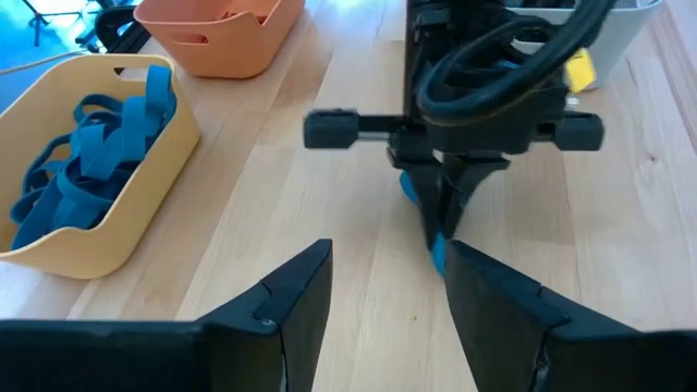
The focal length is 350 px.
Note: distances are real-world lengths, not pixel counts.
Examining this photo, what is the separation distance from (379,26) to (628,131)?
28.8 centimetres

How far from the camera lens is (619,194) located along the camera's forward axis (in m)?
0.265

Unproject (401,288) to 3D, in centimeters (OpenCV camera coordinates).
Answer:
(3.5, 6.3, 25.1)

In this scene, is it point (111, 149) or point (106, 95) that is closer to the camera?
point (111, 149)

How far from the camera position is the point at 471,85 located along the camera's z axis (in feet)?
0.514

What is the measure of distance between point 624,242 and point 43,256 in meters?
0.397

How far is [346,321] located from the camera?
0.244m

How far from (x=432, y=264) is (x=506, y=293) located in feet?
0.621

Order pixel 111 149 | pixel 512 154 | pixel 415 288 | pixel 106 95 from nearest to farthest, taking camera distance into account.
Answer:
pixel 512 154
pixel 415 288
pixel 111 149
pixel 106 95

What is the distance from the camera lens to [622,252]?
24.2 centimetres

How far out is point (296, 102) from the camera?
0.377 meters

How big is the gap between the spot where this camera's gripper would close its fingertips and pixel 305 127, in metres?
0.123

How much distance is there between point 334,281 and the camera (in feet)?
0.858

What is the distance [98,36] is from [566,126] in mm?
597

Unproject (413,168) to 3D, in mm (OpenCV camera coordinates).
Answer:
(39, -20, 223)

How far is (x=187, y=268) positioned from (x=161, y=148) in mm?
108

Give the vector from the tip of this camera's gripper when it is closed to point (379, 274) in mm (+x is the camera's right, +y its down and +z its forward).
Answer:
(10, 36, 149)

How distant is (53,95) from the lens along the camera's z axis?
341 millimetres

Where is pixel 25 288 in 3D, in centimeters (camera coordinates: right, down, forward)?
(-27.8, 7.5, 29.8)

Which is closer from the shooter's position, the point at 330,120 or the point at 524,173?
the point at 330,120

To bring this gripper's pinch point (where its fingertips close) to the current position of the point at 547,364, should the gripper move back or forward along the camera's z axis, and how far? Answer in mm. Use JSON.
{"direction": "back", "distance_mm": 51}

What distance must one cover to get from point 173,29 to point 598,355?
0.430 m

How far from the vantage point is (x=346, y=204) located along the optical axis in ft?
0.975

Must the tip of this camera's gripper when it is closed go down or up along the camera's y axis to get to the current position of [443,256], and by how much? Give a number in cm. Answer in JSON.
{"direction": "down", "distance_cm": 2.2}

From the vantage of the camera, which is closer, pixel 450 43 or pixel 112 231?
pixel 450 43

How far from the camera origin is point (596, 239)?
249 mm

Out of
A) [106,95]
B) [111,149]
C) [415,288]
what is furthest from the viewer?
[106,95]
